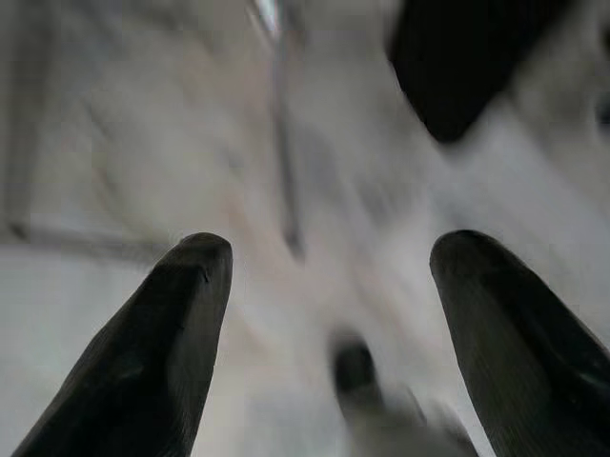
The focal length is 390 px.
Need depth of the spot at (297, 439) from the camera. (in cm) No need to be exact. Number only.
60
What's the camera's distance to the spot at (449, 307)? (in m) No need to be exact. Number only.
0.09
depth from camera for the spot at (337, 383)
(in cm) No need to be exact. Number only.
61
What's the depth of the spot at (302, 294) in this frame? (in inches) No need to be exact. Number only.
26
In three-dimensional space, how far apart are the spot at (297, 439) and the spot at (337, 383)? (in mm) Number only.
106
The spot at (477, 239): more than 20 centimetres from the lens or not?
nope
